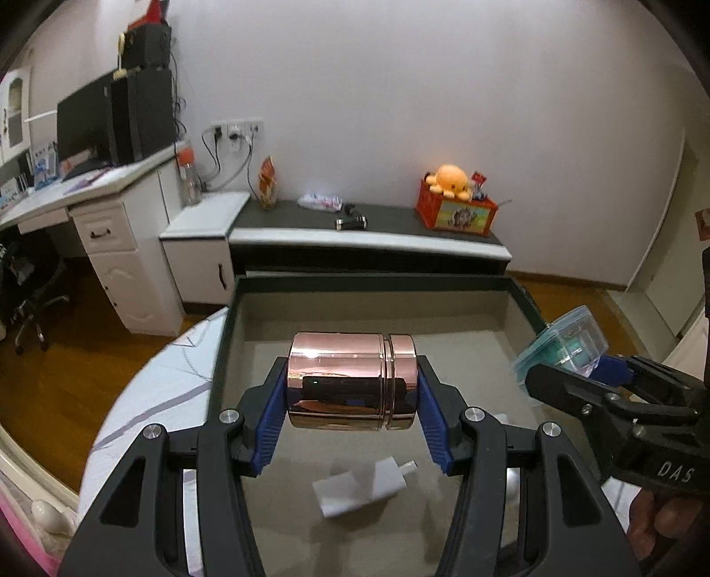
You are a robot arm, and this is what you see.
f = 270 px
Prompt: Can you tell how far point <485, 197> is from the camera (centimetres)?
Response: 113.2 cm

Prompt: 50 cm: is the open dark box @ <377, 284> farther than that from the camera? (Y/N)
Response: N

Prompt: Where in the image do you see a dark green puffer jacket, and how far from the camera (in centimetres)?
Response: I can't answer that: there isn't a dark green puffer jacket in the photo.

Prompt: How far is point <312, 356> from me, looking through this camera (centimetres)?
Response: 10.2 cm

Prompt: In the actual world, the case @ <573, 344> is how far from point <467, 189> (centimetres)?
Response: 112.8 cm

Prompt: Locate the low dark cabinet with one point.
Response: <368, 231>

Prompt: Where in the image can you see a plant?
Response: I don't see any plant in this image.

